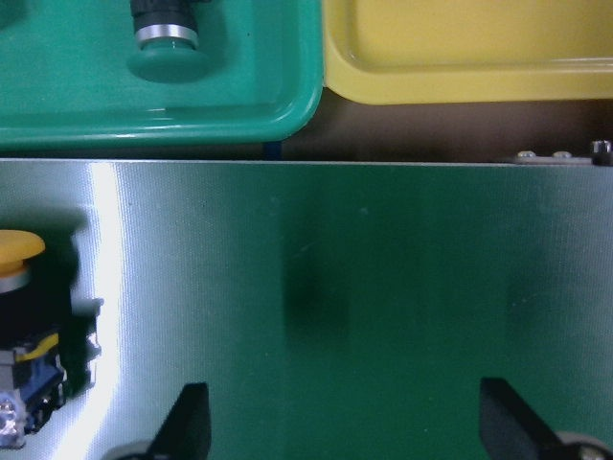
How far away is the yellow button located at (x=20, y=244) from the hand's fingertips? 5.3 inches
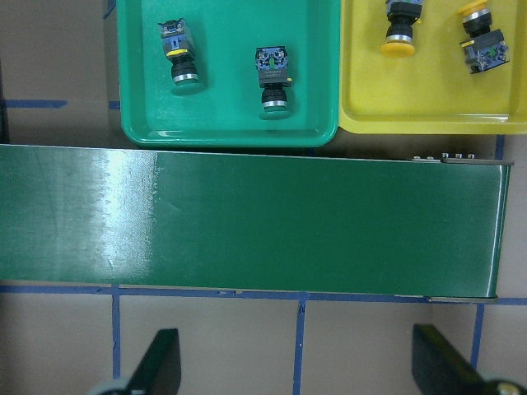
How far away is the yellow button located at (x=392, y=49) from the hand's fingertips? 15.2 inches
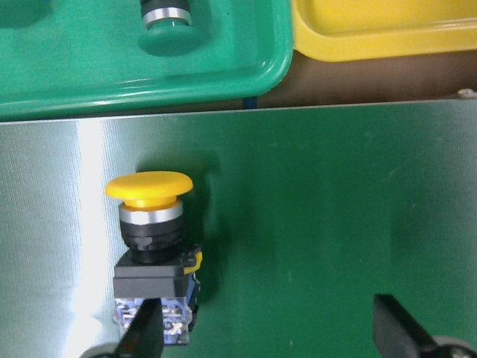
How far away is the yellow button located at (x=146, y=190) from the hand's fingertips? 3.0 inches
